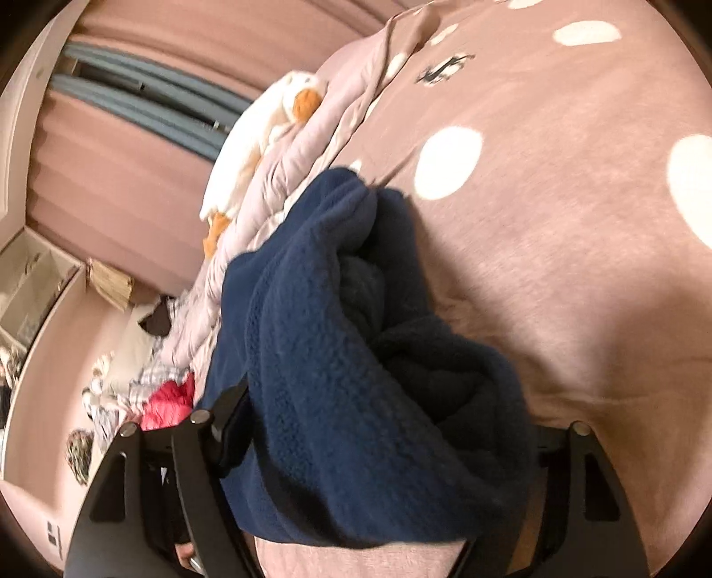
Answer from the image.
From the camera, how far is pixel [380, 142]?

Around 28.0 cm.

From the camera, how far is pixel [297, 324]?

Around 8.4 cm.

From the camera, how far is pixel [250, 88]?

Around 92.5 cm.

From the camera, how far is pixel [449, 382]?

Around 8.8 cm.

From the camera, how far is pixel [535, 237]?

Around 10.0 cm.

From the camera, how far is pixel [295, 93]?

Around 58.7 cm.

